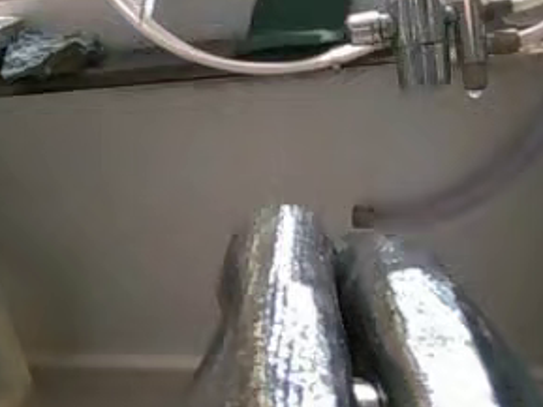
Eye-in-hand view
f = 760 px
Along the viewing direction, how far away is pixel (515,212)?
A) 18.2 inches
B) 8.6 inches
A)
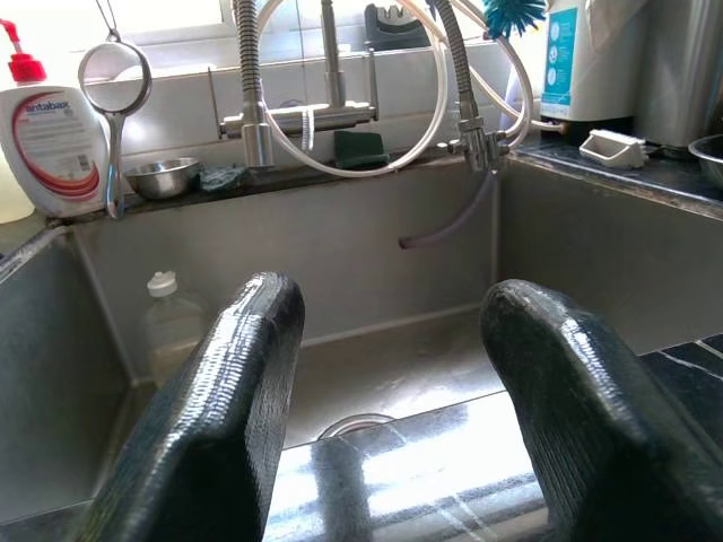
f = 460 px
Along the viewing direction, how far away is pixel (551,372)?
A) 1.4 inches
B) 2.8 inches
B)
